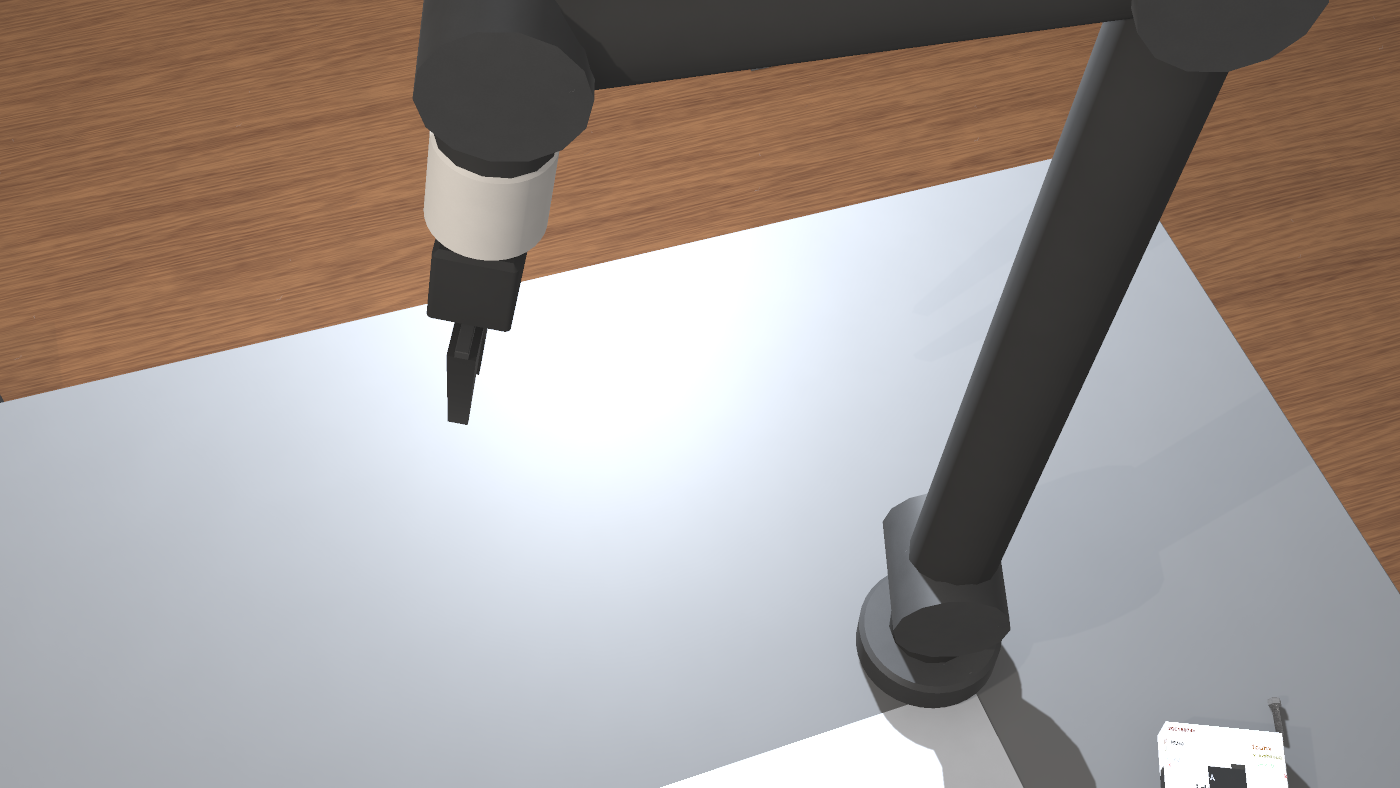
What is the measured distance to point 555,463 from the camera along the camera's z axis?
1.483 m

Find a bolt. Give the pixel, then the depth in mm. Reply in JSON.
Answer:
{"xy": [1276, 713], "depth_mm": 1348}

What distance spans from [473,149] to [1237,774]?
2.646 ft

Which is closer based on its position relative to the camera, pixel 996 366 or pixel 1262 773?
pixel 996 366

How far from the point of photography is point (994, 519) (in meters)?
1.161

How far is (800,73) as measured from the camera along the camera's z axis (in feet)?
9.336

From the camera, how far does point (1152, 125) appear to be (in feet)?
2.801

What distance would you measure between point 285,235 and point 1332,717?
177.8 centimetres

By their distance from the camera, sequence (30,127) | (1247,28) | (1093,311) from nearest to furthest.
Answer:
(1247,28) → (1093,311) → (30,127)

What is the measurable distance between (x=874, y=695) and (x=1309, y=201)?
1.674 metres

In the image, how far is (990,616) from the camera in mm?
1244

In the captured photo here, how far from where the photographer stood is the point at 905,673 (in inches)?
52.33

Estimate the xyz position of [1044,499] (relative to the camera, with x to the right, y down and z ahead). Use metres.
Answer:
(0.302, 0.092, 1.471)

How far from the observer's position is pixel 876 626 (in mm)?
1353

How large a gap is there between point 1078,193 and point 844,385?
64.2cm

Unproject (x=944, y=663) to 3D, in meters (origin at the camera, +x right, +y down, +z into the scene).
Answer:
(0.194, 0.214, 1.335)

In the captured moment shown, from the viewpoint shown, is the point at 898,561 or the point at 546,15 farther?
the point at 898,561

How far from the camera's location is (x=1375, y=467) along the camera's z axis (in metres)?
2.396
